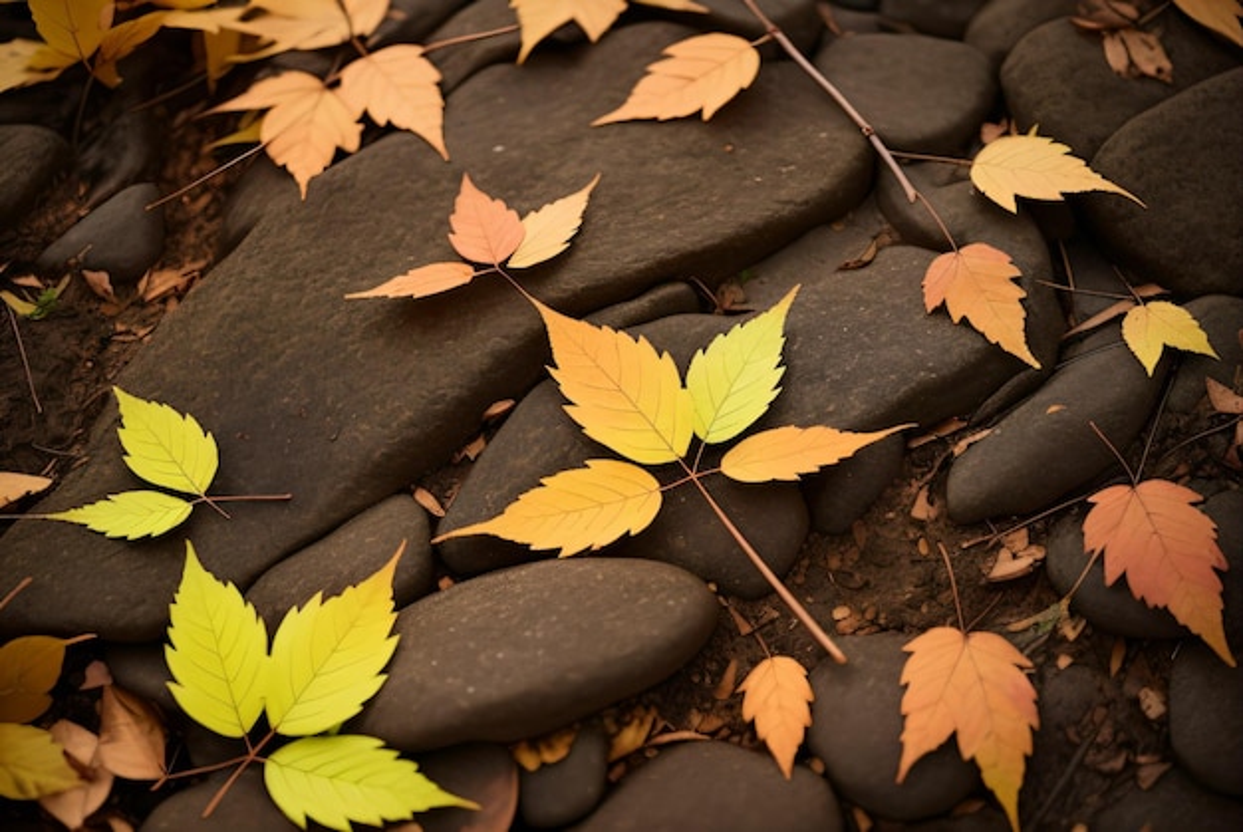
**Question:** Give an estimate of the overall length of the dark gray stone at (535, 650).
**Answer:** Approx. 12.3 centimetres.

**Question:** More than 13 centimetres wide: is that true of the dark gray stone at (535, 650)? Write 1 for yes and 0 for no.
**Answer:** 0

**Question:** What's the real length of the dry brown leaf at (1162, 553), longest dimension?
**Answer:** Approx. 7.1 centimetres.

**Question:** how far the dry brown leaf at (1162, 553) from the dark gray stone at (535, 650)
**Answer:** Approx. 20.7 centimetres.

